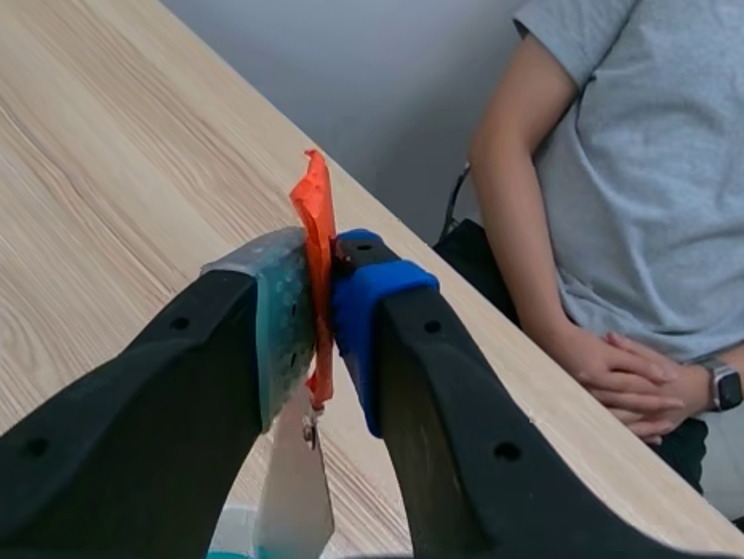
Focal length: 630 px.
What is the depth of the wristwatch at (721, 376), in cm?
69.9
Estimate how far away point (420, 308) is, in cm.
9.6
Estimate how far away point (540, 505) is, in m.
0.060
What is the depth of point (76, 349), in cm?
41.2
